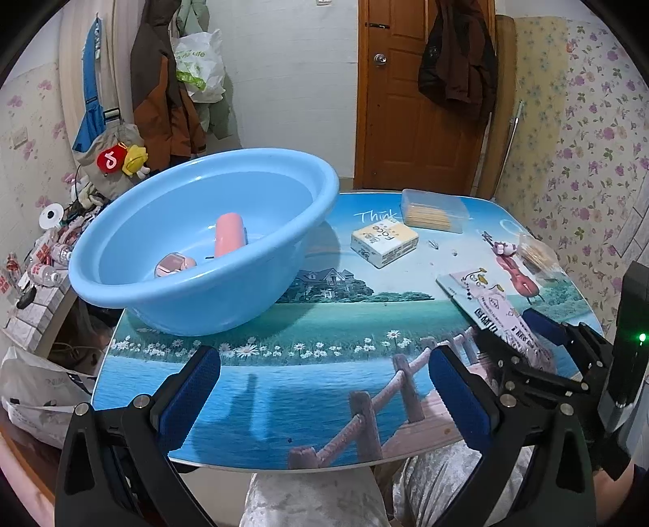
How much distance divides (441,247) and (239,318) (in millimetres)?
239

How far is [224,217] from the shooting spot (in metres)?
0.27

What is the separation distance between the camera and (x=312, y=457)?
4.92 inches

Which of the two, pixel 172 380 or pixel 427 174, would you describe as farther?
pixel 427 174

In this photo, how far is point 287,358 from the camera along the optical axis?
17.9cm

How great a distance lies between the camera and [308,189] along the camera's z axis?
227 mm

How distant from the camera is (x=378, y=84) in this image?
3.635 feet

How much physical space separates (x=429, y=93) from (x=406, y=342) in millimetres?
1543

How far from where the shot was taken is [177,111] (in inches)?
27.39

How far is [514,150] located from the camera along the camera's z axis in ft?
3.46

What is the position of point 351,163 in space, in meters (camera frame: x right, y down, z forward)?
(0.183, -0.722, 1.503)

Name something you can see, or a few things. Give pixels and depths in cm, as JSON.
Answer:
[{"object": "pink tube", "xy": [228, 235], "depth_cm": 24.8}, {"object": "pouch", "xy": [486, 304], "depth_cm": 20.0}, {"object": "blue basin", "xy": [202, 247], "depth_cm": 28.4}]

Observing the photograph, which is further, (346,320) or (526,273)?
(526,273)

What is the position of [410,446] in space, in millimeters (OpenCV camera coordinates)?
(56, 111, 126)

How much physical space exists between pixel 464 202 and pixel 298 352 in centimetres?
38.3

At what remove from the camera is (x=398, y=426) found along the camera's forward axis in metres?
0.14

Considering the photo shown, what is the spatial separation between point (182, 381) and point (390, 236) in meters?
0.23

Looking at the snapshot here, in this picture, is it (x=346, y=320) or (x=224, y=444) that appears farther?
(x=346, y=320)
